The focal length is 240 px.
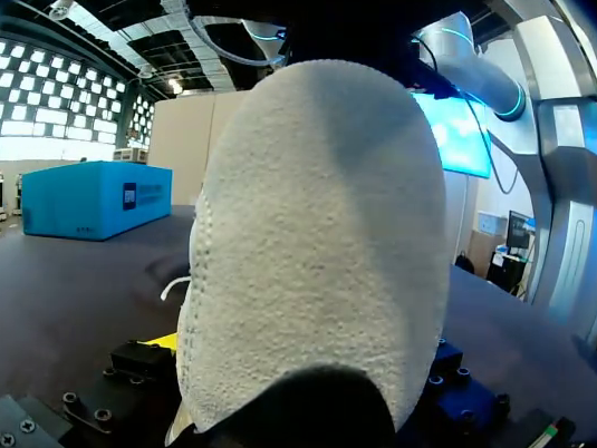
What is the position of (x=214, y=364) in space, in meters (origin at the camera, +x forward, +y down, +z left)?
(0.045, 0.032, 0.019)

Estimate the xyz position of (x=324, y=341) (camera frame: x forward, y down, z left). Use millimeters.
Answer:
(44, 24, -6)

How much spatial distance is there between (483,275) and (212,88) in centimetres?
728.6

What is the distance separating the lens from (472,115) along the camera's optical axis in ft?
4.57

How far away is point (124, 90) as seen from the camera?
4.59m

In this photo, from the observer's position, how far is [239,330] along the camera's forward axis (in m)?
0.04

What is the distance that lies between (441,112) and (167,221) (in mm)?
2034

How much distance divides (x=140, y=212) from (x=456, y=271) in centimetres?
65.3

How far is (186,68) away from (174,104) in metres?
4.09

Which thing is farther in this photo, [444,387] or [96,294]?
[96,294]

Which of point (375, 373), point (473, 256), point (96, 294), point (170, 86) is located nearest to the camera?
point (375, 373)

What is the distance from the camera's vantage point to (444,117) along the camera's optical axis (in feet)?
5.00

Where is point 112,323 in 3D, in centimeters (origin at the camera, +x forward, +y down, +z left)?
(12.1, 7.0, 13.6)

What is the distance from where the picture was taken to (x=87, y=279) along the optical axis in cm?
17.1

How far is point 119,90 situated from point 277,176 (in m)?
7.75

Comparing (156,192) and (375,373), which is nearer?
(375,373)

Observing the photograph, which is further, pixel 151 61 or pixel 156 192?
pixel 151 61

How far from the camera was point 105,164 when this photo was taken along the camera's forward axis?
0.29 metres

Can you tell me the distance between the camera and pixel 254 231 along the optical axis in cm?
4.9

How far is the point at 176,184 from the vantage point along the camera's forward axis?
2.34 m

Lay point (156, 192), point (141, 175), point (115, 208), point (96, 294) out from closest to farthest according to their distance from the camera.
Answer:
point (96, 294) < point (115, 208) < point (141, 175) < point (156, 192)

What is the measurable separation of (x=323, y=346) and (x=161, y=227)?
1.673 ft

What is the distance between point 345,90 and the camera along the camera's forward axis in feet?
0.18
